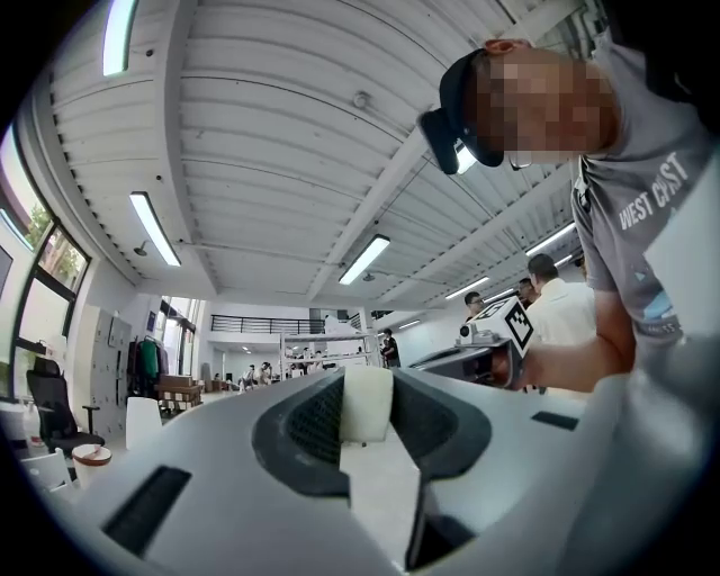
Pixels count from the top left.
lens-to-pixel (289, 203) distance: 1.64 meters
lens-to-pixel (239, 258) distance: 2.26 meters
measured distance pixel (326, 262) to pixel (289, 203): 1.17 meters
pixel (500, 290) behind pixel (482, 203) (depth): 2.77 meters
